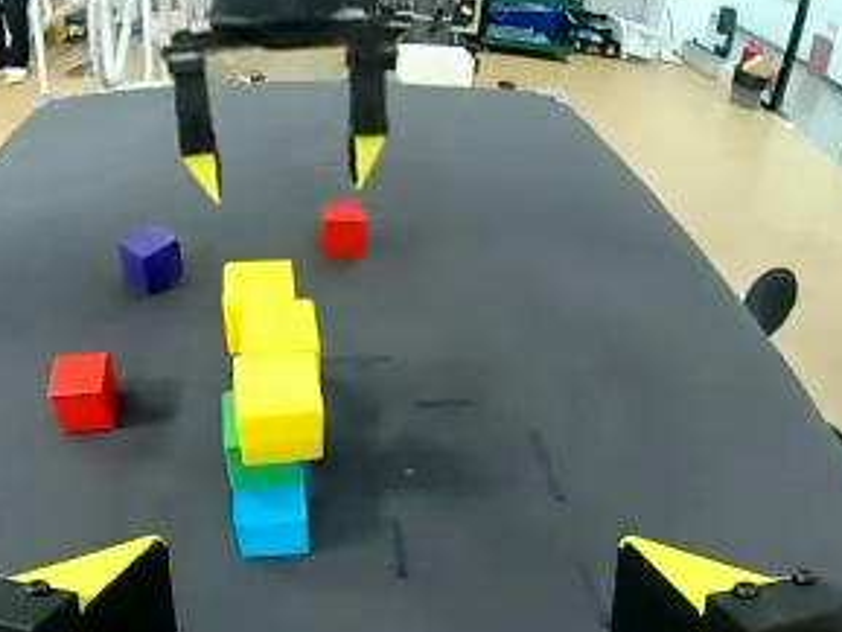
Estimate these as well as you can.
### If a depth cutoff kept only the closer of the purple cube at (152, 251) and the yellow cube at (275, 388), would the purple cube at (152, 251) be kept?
No

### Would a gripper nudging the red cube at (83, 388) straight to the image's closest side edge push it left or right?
Left

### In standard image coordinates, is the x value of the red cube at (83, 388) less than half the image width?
Yes

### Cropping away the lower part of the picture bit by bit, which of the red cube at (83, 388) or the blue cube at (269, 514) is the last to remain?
The red cube

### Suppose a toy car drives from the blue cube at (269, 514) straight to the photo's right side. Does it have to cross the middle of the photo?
Yes

